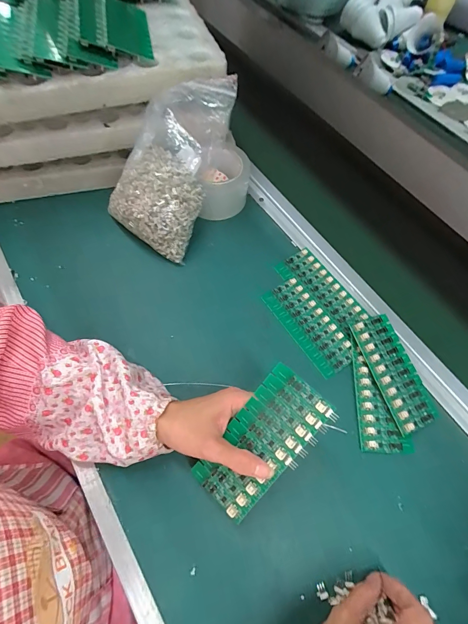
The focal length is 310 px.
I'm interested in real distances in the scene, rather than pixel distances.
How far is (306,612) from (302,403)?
7.64 inches

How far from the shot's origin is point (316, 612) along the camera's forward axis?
0.919 ft

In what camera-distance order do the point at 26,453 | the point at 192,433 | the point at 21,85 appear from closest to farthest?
the point at 192,433
the point at 21,85
the point at 26,453

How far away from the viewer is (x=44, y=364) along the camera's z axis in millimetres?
293

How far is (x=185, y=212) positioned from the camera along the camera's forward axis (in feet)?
1.348

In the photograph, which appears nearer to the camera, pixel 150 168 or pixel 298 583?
pixel 298 583

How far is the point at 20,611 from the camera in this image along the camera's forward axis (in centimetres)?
19.6

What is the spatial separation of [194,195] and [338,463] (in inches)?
14.79

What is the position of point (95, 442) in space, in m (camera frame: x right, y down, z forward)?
(-0.134, 0.126, 0.295)

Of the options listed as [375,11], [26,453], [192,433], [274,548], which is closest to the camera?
[192,433]

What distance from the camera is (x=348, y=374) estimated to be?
0.379 metres

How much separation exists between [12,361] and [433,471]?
45.6cm

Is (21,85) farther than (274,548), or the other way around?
(21,85)

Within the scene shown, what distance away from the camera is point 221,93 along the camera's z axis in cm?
33.7

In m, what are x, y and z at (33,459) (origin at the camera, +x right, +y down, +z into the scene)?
(-0.293, 0.216, 0.447)

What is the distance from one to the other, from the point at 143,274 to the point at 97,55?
0.908 feet

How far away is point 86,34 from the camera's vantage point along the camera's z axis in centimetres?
38.5

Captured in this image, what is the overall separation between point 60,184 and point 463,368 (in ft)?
2.724

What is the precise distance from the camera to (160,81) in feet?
1.251

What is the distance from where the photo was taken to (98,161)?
1.509 feet

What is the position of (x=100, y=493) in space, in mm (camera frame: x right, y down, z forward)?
(-135, 184, 310)

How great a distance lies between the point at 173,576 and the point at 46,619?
0.108 m

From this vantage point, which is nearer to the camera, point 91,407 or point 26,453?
point 91,407
